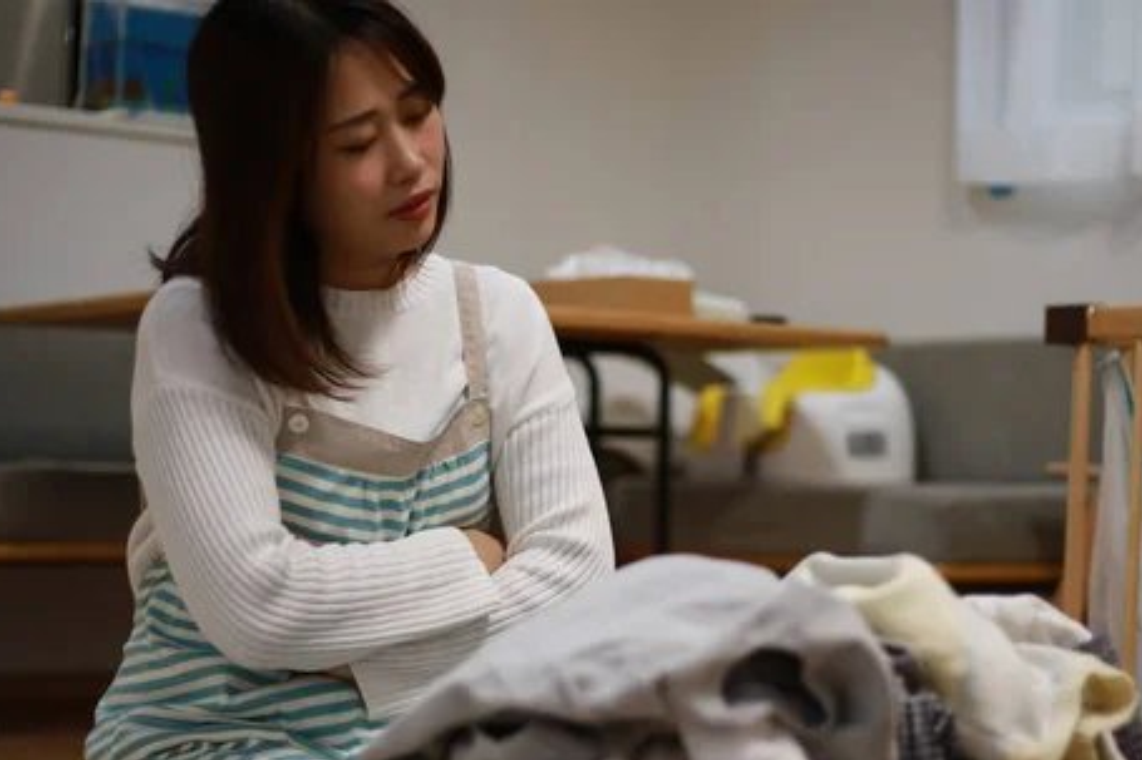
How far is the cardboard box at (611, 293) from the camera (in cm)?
307.0
